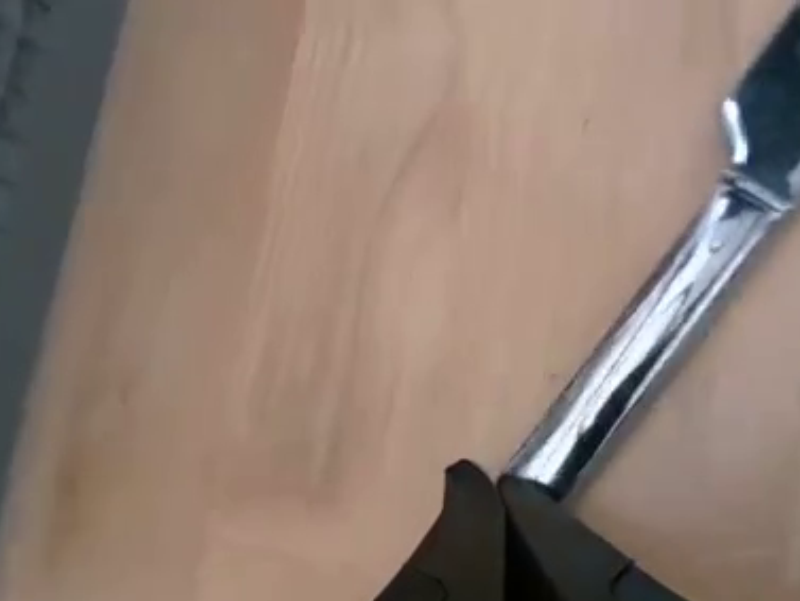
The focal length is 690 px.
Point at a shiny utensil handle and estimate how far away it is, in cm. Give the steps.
Location: (646, 342)
Opposite edges: (540, 483), (756, 199)
Span in the image = √((756 − 540)² + (483 − 199)²) = 357 px
Physical span ≈ 5.1 cm
Depth = focal length × physical span / span in the image = 690 × 5.1 / 357 = 9.9 cm
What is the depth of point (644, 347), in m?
0.099
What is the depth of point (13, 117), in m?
0.165
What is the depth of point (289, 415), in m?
0.120
